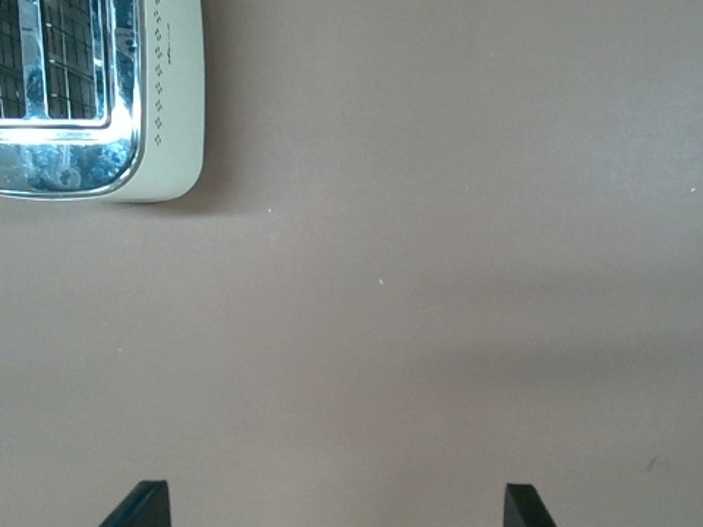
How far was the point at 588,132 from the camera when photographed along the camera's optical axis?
586 millimetres

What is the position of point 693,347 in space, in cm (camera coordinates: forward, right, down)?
(60.0, 37.5, 9.2)

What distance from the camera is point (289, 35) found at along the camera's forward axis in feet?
1.935

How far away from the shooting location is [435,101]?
58.9 cm

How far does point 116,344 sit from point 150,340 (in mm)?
38

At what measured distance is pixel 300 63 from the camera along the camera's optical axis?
1.941 ft

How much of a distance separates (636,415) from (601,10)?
428mm

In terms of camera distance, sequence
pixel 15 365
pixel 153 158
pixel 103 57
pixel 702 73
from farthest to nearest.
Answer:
pixel 15 365 > pixel 702 73 > pixel 153 158 > pixel 103 57

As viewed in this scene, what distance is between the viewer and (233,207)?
1.993ft

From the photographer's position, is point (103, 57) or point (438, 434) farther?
point (438, 434)

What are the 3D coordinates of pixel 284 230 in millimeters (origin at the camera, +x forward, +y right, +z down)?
(607, -70, -34)

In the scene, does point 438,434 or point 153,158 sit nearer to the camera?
point 153,158

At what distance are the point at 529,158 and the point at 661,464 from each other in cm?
37.6

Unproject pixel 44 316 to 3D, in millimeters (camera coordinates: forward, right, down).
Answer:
(626, -335, 59)

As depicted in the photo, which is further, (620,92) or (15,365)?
(15,365)

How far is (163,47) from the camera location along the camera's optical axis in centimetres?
46.6

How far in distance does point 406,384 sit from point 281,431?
0.149 meters

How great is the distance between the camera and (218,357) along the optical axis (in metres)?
0.623

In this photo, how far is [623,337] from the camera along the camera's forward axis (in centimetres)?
60.2

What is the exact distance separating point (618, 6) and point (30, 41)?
53.0cm

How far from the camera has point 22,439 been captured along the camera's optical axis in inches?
25.19

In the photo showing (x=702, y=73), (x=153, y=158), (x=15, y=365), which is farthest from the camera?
(x=15, y=365)

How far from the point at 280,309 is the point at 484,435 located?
0.266 meters
